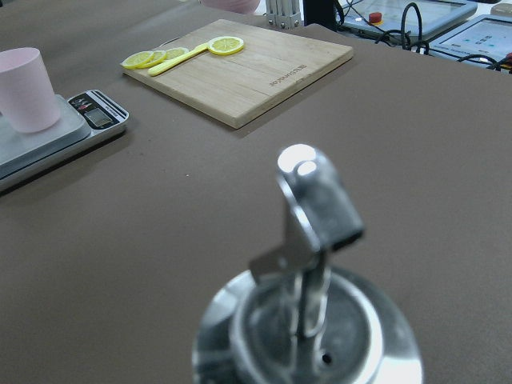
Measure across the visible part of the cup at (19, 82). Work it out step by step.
Real size ≈ 10.5 cm
Opposite edges: (9, 50), (36, 131)
Size in the image = √((36 − 9)² + (131 − 50)²) = 85 px
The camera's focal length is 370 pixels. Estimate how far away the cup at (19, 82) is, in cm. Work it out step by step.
Distance = focal length × real size / size in the image = 370 × 10.5 / 85 = 45.7 cm
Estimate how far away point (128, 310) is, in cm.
29.4
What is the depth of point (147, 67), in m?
0.619
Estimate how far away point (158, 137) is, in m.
0.483
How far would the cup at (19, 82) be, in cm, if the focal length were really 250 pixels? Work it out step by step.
Distance = focal length × real size / size in the image = 250 × 10.5 / 85 = 30.9 cm
